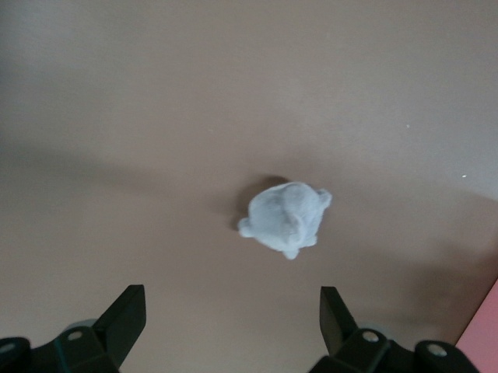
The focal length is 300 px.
shift to point the fingers at the plush toy: 50 millimeters to the right, 18 millimeters up.
forward reach from fingertips to the plush toy: 193 millimeters.
